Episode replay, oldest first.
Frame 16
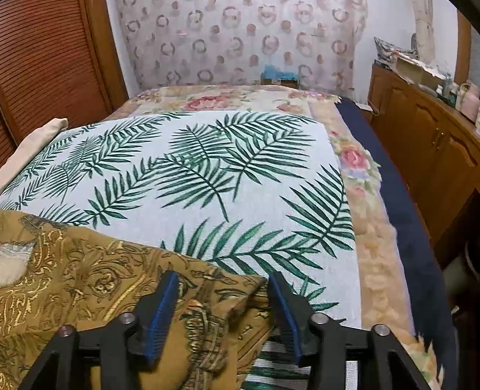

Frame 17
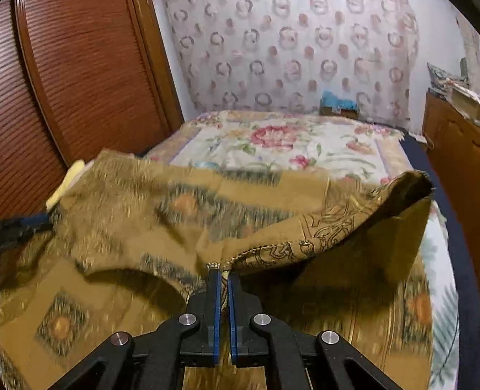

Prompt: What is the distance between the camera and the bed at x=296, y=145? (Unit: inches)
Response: 41.0 in from the camera.

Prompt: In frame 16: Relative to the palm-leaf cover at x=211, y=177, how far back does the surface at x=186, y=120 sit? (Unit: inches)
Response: Approximately 3.9 in.

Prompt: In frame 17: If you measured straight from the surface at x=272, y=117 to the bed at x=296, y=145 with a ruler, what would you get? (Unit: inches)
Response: That's roughly 16.1 in.

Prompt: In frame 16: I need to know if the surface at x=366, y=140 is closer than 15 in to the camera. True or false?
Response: false

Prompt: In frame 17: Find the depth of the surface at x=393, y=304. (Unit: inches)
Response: It's 7.4 in away.

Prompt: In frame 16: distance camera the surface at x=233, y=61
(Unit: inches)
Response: It's roughly 67.8 in from the lens.

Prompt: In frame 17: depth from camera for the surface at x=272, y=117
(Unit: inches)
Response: About 53.4 in from the camera.

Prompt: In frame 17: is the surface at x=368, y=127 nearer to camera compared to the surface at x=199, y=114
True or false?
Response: true

